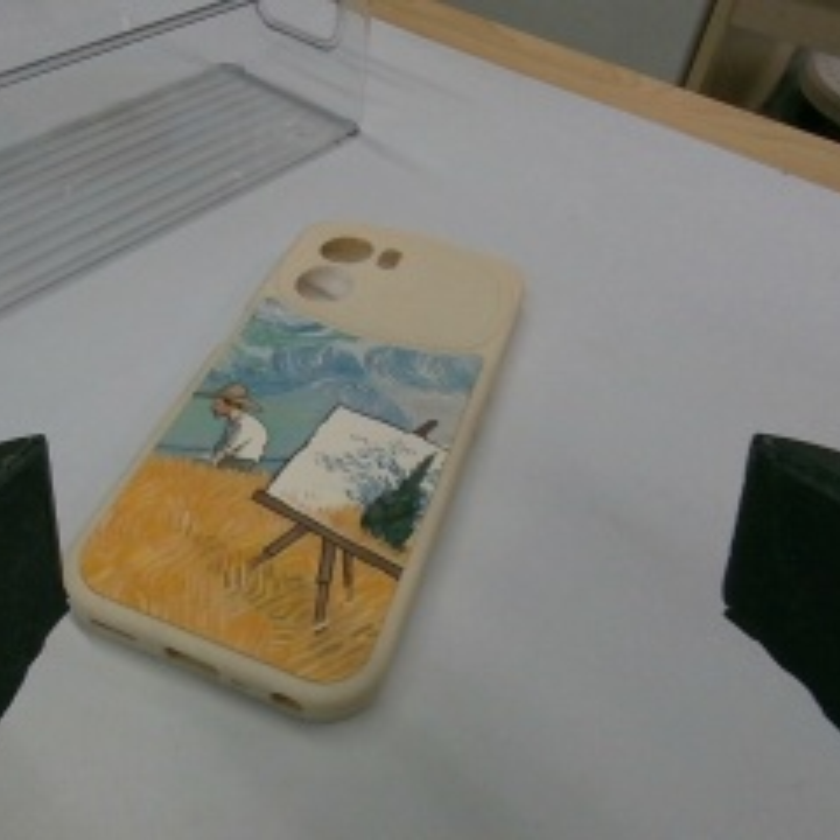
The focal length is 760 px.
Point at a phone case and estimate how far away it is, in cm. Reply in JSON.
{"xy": [250, 554], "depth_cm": 18.1}
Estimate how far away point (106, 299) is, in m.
0.259
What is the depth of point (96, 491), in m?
0.205
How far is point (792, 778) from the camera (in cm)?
16.2
